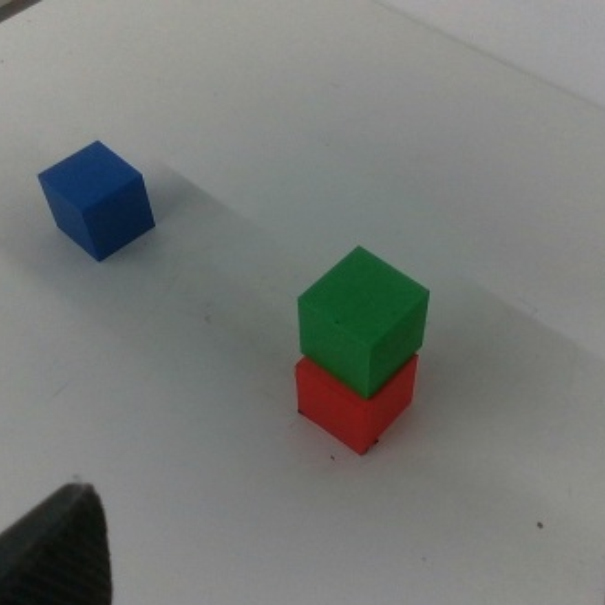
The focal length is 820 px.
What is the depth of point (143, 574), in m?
0.435
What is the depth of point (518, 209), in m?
0.600
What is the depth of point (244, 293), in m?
0.552
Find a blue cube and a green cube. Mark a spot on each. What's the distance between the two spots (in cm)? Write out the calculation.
Blue cube: pixel (94, 189), depth ≈ 54.2 cm
Green cube: pixel (362, 307), depth ≈ 40.8 cm
Difference in the image plane ≈ 18.6 cm
Depth difference = 54.2 - 40.8 = 13.4 cm
Distance = √(difference in the image plane² + depth difference²) = √(18.6² + 13.4²) = 22.9 cm
